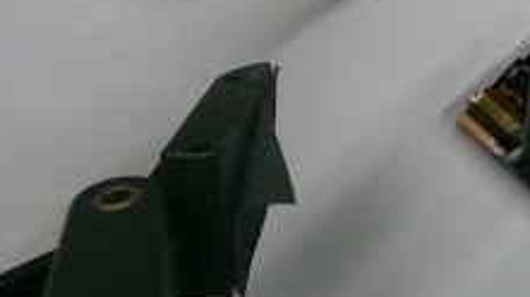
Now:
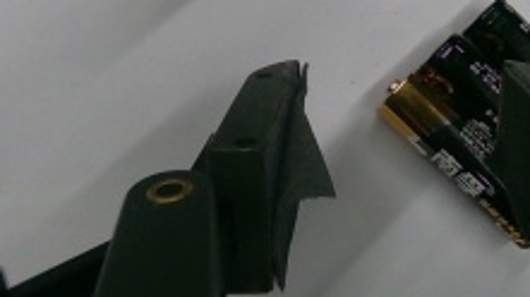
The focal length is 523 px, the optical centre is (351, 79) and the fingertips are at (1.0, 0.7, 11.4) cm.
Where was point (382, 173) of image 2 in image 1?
[463, 172]
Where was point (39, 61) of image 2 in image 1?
[179, 76]
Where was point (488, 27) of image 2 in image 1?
out of view
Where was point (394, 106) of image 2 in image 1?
[473, 114]
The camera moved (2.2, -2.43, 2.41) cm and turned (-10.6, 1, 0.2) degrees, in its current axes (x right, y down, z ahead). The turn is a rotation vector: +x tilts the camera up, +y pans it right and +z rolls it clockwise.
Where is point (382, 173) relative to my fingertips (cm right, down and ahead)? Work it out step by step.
Match in image 1: (463, 172)
Lens distortion: small
Without the rotation = (463, 172) rotated by (10.6, -1, -0.2) degrees = (452, 74)
Disparity in y = 74 - 173 = -99 px
Pixels from centre = 74 - 79 = -5 px
Depth = (focal length * move down - pixels from centre * move ahead) / disparity = (523 * (-2.43) - (-5) * 2.41) / (-99) = (-1270.89 - (-12.05)) / (-99) = -1258.84 / (-99) = 12.7 cm
Right of the camera = (x - centre x) * depth / focal length = (382 - 351) * 12.7 / 523 = 0.8 cm
Down from the camera = (y - centre y) * depth / focal length = (173 - 79) * 12.7 / 523 = 2.3 cm
From the fingertips = (right, down, depth) - fingertips = (0.8, 2.3, 12.7) - (1.0, 0.7, 11.4) = (-0.2, 1.6, 1.3) cm
Between the fingers? no
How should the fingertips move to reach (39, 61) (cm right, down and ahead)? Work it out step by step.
Match in image 1: (179, 76)
Lens distortion: small
Without the rotation = (179, 76) rotated by (10.6, -1, -0.2) degrees = (165, -22)
Disparity in x = 165 - 39 = 126 px
Pixels from centre = 165 - 351 = -186 px
Depth = (focal length * move right - pixels from centre * move ahead) / disparity = (523 * 2.2 - (-186) * 2.41) / 126 = (1150.6 - (-448.26)) / 126 = 1598.86 / 126 = 12.7 cm
Right of the camera = (x - centre x) * depth / focal length = (39 - 351) * 12.7 / 523 = -7.6 cm
Down from the camera = (y - centre y) * depth / focal length = (61 - 79) * 12.7 / 523 = -0.4 cm
From the fingertips = (right, down, depth) - fingertips = (-7.6, -0.4, 12.7) - (1.0, 0.7, 11.4) = (-8.6, -1.1, 1.3) cm
Between the fingers? no
